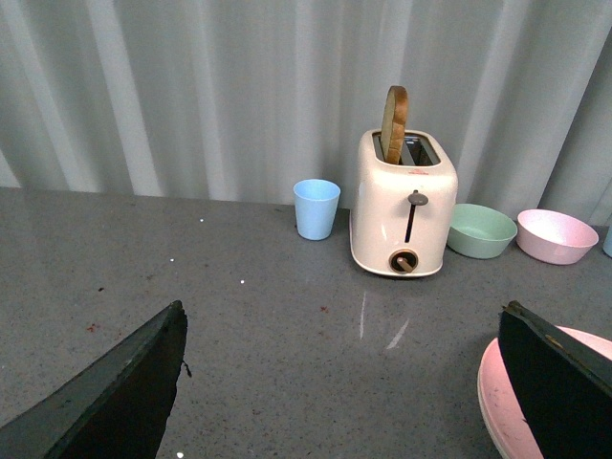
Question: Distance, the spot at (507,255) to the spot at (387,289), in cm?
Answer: ~23.3 centimeters

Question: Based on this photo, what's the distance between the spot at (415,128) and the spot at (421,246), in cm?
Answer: ~26.1 centimeters

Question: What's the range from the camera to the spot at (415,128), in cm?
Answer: ~68.0 centimeters

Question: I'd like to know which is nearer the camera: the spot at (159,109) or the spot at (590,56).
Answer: the spot at (590,56)

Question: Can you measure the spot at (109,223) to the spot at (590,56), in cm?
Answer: ~81.5 centimeters

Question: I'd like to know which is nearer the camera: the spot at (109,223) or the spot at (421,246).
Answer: the spot at (421,246)

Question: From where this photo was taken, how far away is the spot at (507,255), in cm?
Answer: ~62.4 centimeters

